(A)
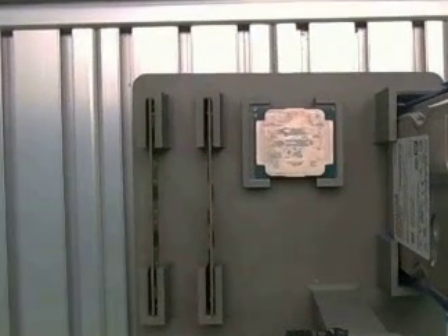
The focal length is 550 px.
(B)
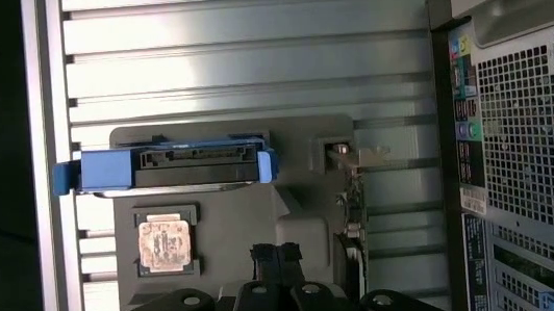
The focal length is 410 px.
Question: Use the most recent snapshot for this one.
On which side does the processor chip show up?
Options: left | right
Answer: left

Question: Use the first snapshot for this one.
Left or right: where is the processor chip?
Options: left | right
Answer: right

